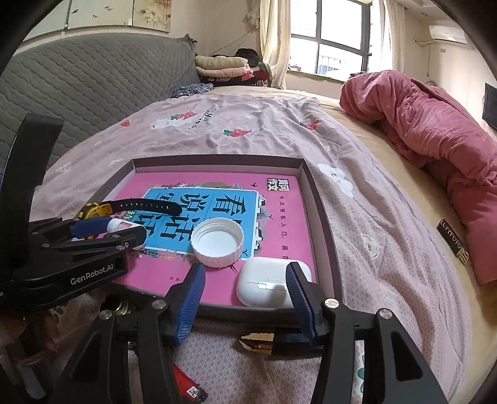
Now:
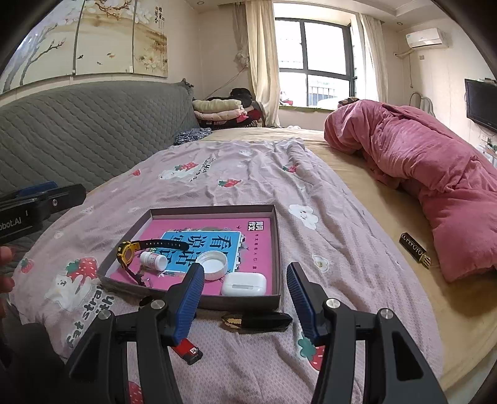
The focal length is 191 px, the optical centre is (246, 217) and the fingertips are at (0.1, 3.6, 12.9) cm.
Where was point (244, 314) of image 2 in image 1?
[274, 330]
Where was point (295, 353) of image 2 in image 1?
[354, 389]
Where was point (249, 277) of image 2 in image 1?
[280, 268]
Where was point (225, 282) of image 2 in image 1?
[241, 275]
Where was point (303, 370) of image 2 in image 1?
out of view
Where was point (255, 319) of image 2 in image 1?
[292, 338]
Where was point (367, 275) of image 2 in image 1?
[419, 267]
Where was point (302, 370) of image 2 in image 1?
out of view
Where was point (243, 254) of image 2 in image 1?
[266, 226]
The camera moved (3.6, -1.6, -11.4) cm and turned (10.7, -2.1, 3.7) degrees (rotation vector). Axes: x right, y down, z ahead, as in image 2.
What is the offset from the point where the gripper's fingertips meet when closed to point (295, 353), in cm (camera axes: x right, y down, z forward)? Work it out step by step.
Same point in image 1: (354, 389)
Lens distortion: too large to triangulate
Depth ≈ 16.7 cm
Right of the camera ≈ 5.4 cm
Down from the camera ≈ 14.9 cm
Offset = (right, down, depth) − fingertips = (5.4, 14.9, 16.7) − (0.1, 3.6, 12.9) = (5.3, 11.3, 3.8) cm
Would closing now pinch that exact spot? no
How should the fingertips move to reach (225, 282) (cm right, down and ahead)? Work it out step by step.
Same point in image 1: (241, 275)
Lens distortion: small
With the camera's turn undone = (241, 275) rotated by (-10.7, 2.1, -3.7) degrees = (253, 317)
Disparity in y = 317 − 282 = 35 px
Pixels from centre = 317 − 217 = 100 px
Depth = (focal length × move down − pixels from centre × move ahead) / disparity = (191 × (-1.6) − 100 × (-11.4)) / 35 = (-305.6 − (-1140)) / 35 = 834.4 / 35 = 23.8 cm
Right of the camera ≈ -2.8 cm
Down from the camera ≈ 8.4 cm
Offset = (right, down, depth) − fingertips = (-2.8, 8.4, 23.8) − (0.1, 3.6, 12.9) = (-2.9, 4.8, 10.9) cm
Would closing now pinch that exact spot? no
